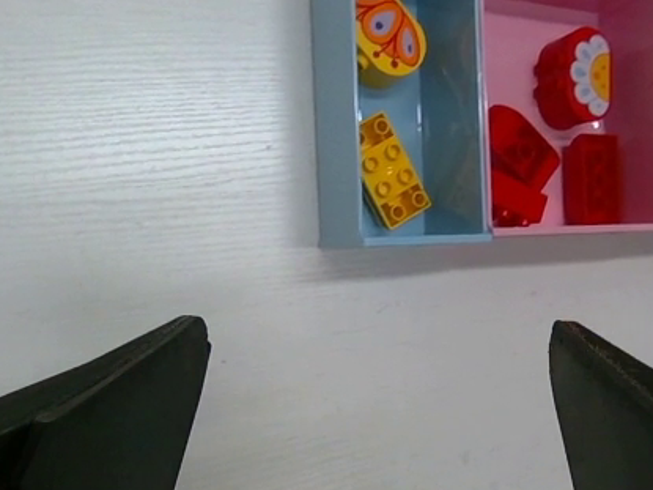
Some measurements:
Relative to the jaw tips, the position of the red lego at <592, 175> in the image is higher.
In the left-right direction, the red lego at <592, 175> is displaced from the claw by 0.139 metres to the right.
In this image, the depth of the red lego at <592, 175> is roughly 0.427 metres.
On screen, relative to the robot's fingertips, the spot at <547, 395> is lower.
